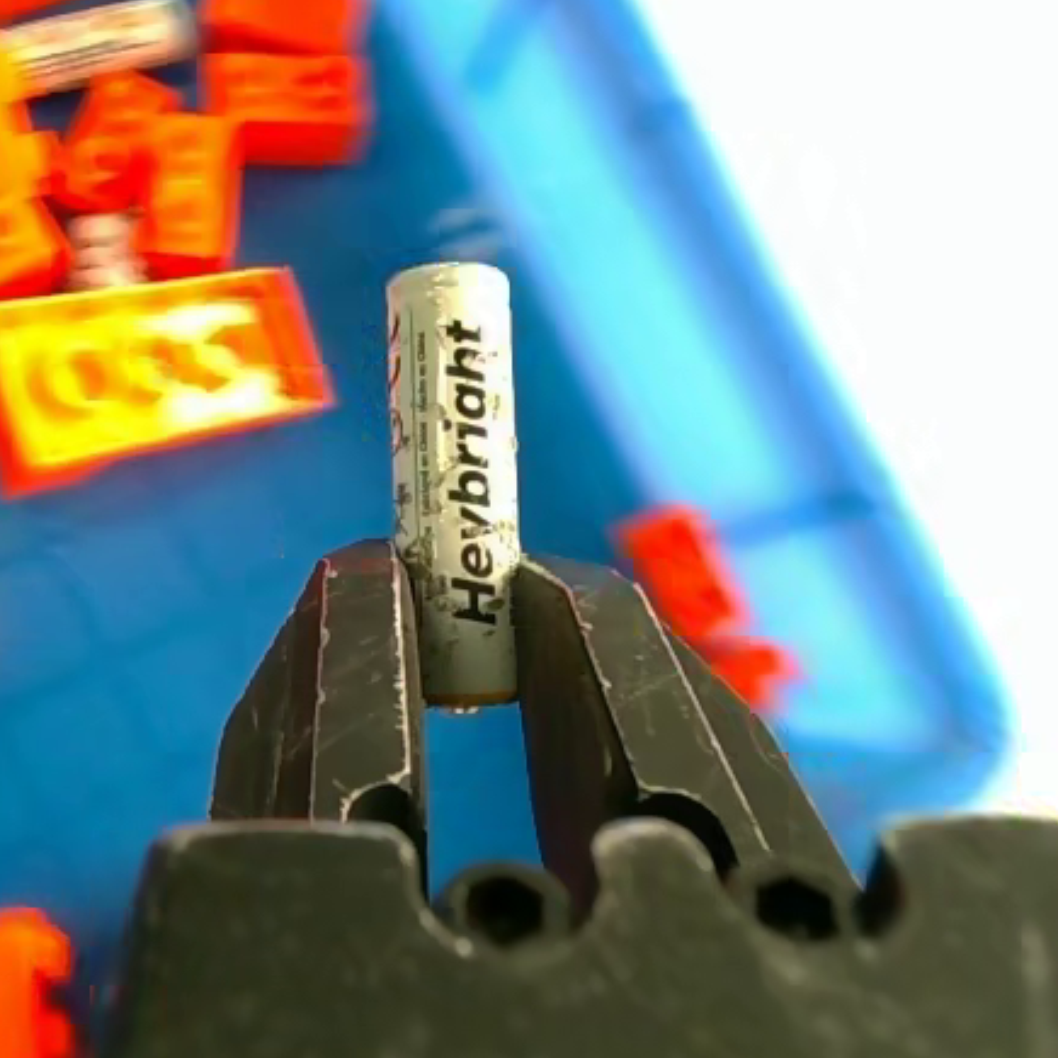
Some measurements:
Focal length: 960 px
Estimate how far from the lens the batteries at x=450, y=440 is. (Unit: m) approximately 0.11 m
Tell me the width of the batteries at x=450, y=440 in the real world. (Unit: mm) approximately 14 mm
